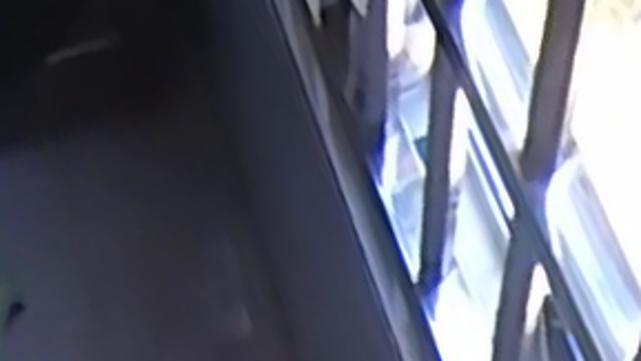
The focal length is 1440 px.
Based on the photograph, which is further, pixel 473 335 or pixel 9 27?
pixel 9 27

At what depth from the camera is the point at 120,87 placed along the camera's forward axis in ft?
5.769

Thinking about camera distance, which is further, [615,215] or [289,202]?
[289,202]

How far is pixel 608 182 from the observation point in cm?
95.4

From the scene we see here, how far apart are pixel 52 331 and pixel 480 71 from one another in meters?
1.061

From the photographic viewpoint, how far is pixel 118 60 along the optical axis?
1.698 meters

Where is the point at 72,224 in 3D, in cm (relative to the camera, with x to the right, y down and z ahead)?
(-33.0, 5.9, 189.7)

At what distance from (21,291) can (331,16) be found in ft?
2.186

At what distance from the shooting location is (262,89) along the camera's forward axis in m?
1.796

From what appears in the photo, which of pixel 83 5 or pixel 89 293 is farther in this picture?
pixel 89 293

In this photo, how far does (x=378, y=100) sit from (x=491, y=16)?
29.9 centimetres

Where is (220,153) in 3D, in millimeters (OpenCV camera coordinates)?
(-130, -35, 1872)

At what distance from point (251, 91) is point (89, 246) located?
32.7cm

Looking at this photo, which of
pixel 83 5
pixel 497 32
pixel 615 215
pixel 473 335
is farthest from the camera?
pixel 83 5

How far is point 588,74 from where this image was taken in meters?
0.898

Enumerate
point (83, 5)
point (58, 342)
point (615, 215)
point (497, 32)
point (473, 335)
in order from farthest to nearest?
point (58, 342) → point (83, 5) → point (473, 335) → point (615, 215) → point (497, 32)

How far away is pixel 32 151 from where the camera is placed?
5.916ft

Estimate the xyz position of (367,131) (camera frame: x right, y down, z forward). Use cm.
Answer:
(3.6, -3.8, 114.0)

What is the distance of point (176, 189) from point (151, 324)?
0.743 feet

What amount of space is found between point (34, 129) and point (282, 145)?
322mm

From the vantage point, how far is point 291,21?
1.281 m

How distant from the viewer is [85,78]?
1727 millimetres

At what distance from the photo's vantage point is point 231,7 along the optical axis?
5.506 ft
